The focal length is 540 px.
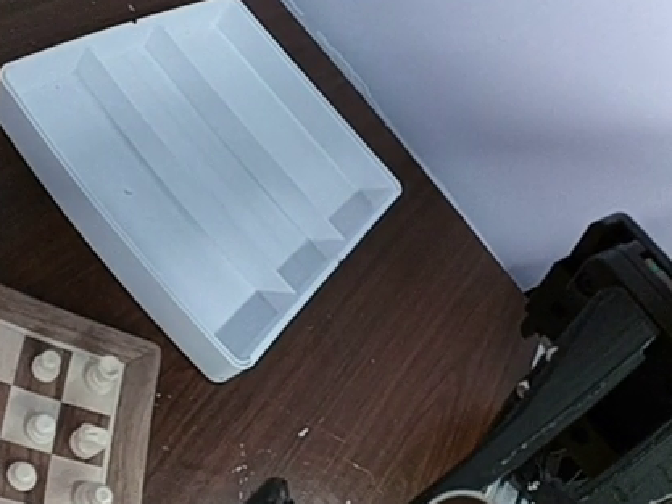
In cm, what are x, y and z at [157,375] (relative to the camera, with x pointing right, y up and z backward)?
(-11.1, -7.6, -31.8)

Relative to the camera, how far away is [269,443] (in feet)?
1.209

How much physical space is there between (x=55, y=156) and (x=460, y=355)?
41.0cm

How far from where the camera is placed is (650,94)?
20.55 inches

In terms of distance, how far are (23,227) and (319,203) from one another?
0.266 metres

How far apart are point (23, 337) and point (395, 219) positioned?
393 mm

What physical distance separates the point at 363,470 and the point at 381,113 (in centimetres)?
47.5

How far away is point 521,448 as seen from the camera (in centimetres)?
11.4

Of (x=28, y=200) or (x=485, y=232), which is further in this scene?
(x=485, y=232)

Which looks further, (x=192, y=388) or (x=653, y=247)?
(x=192, y=388)

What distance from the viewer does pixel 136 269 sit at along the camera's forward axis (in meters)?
0.336

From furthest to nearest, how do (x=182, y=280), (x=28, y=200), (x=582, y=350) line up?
(x=182, y=280) → (x=28, y=200) → (x=582, y=350)

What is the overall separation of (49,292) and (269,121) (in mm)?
274

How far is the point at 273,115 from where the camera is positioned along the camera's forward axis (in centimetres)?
51.9

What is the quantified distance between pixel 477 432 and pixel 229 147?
1.162 feet

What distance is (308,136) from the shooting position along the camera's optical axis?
53.9 centimetres

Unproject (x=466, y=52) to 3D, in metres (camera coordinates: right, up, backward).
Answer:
(0.155, 0.243, -0.614)

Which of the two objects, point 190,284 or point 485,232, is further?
point 485,232

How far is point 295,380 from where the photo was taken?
407 millimetres

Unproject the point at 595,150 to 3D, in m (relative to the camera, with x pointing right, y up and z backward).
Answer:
(0.309, 0.121, -0.590)

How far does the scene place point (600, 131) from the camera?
0.576 meters

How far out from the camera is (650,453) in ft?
0.346

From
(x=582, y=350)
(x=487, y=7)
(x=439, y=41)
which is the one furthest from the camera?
(x=439, y=41)
